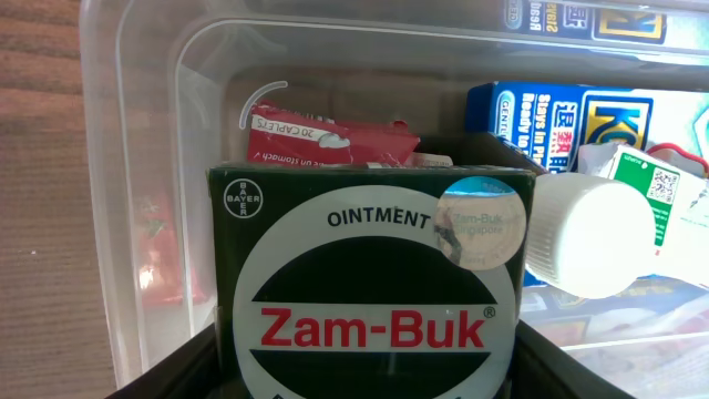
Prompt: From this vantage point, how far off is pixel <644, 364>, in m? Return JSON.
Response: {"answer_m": 0.25}

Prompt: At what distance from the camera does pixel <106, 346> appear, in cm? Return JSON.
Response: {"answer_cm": 18}

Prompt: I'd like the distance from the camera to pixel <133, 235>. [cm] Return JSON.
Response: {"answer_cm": 17}

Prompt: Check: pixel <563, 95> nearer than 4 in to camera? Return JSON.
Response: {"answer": false}

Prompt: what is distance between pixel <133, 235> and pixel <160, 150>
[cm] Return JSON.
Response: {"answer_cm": 4}

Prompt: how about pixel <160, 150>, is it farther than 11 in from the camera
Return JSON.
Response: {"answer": false}

